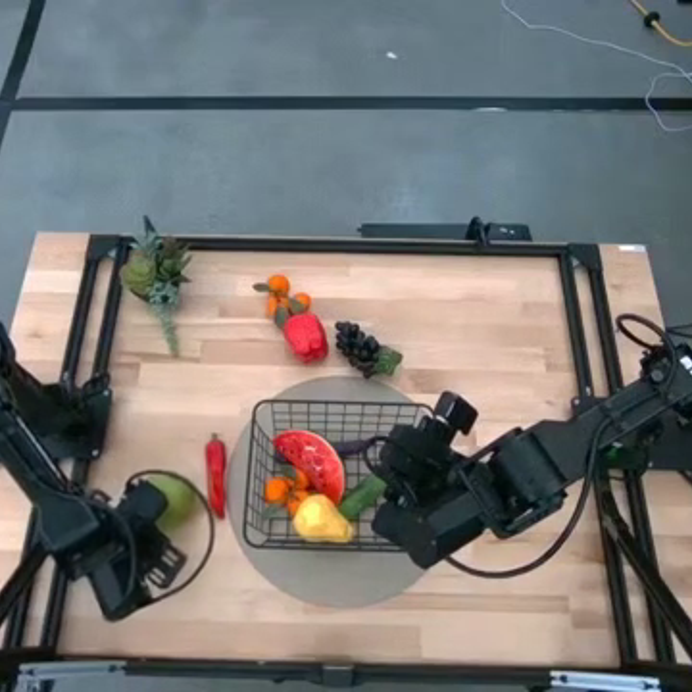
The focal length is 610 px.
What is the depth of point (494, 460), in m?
0.572
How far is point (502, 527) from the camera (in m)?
0.571
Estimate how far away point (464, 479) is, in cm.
58.9
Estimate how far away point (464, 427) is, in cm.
71.9
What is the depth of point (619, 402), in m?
0.593
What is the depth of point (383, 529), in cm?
67.6
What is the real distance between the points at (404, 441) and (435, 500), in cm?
8.4
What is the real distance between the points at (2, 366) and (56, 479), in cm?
14.1
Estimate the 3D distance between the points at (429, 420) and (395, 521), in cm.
12.7
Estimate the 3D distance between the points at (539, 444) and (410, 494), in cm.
19.5
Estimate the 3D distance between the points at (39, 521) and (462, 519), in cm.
47.6
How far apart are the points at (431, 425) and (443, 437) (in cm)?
1.9
